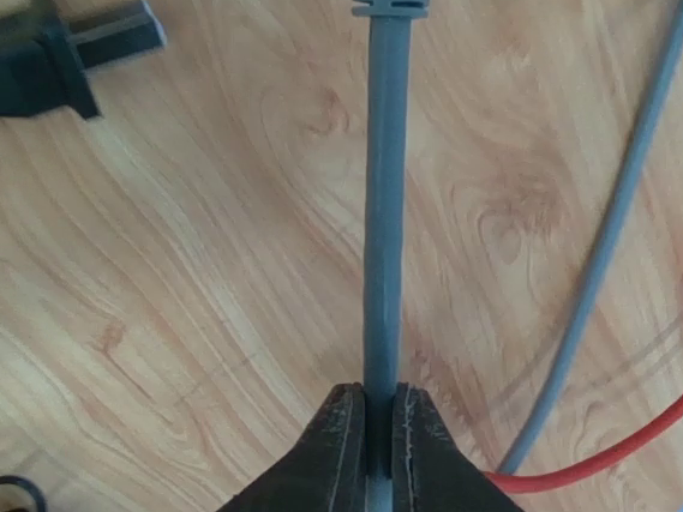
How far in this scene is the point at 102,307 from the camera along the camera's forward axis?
191mm

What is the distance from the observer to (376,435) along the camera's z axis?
0.12 meters

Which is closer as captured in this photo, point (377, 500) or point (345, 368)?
point (377, 500)

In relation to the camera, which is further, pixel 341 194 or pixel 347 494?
pixel 341 194

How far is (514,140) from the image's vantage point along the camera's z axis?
9.32 inches

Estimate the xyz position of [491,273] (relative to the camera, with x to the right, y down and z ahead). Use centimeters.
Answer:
(5.0, 0.6, 25.4)

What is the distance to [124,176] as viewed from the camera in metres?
0.18

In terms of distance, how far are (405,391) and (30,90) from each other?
0.297 ft

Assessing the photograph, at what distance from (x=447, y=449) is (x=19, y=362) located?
12.2 cm

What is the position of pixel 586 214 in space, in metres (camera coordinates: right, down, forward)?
(0.085, -0.014, 0.266)

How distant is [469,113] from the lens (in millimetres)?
224

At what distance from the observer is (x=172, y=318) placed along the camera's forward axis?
202 mm

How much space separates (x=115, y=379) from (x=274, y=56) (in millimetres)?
91

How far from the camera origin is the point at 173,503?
22.5 centimetres

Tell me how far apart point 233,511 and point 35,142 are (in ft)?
0.37

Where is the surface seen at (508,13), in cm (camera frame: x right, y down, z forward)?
(4.7, -6.7, 21.7)

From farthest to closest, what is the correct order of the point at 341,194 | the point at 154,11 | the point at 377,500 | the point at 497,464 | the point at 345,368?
1. the point at 497,464
2. the point at 345,368
3. the point at 341,194
4. the point at 154,11
5. the point at 377,500

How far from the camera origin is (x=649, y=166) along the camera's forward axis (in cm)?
27.3

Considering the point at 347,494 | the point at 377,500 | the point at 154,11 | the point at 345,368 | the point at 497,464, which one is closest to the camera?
the point at 347,494

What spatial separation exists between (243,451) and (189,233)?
7.4cm

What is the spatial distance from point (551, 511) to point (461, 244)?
156 millimetres

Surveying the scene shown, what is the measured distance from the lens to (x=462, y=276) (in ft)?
0.81
